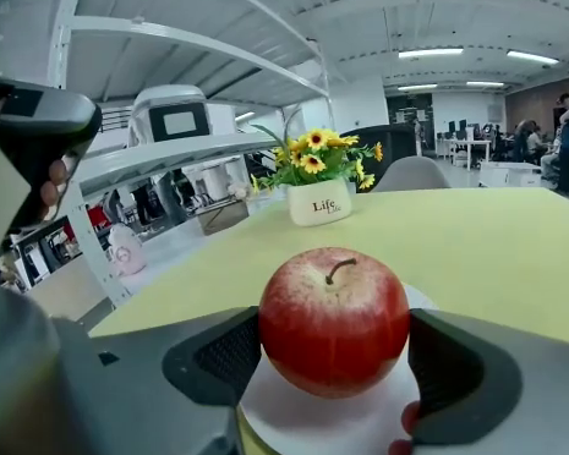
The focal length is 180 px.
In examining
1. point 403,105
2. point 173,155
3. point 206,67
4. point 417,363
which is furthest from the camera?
point 403,105

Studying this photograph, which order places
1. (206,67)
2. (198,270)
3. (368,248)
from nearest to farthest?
(368,248) < (198,270) < (206,67)

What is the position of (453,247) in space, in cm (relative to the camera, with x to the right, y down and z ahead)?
(20.1, 2.7, 16.4)

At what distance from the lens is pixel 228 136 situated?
721 mm

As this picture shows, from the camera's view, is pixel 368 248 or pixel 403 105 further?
pixel 403 105

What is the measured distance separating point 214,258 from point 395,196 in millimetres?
410

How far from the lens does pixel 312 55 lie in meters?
1.395

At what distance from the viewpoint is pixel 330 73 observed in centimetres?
344.8

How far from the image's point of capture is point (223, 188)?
13.365ft

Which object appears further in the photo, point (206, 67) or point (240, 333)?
point (206, 67)

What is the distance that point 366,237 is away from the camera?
25.0 cm

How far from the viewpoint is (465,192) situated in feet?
0.951

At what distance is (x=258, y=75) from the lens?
971mm

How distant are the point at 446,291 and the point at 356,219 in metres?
0.213

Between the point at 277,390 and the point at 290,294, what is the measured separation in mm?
79

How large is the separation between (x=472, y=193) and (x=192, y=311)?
0.558 m

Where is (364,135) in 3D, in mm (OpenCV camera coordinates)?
(451, -557, 955)

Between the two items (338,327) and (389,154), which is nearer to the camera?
(338,327)

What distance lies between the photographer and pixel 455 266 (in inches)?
5.49

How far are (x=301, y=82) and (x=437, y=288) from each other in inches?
60.56

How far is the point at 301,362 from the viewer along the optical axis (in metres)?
0.064

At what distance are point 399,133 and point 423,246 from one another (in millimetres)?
920

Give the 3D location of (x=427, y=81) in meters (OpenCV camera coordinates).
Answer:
(3.657, -4.097, 3.220)
